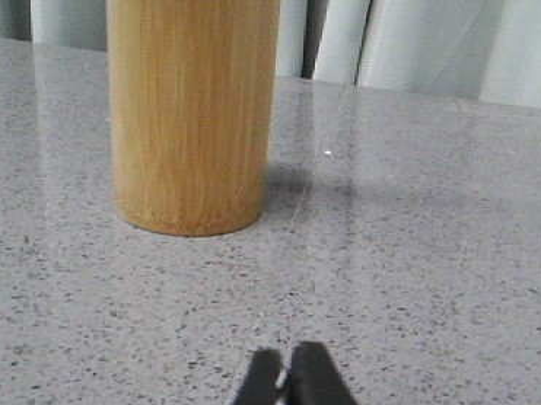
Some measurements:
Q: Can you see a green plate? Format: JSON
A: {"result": false}
Q: In this picture, how far from the camera is the spot at (218,18)? Give it in inches. Format: JSON
A: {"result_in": 12.3}
Q: Where in the image do you see the bamboo cup, and how far from the camera (in inches)? Format: JSON
A: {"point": [193, 91], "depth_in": 12.7}
